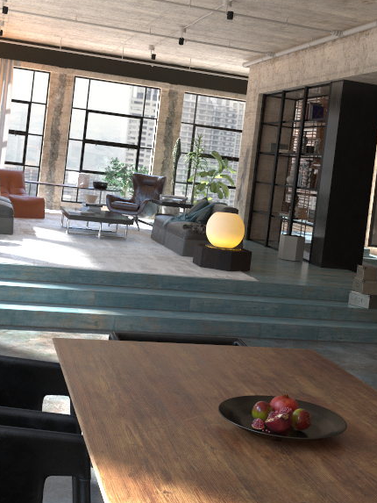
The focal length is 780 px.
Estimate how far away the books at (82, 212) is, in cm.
1109.9
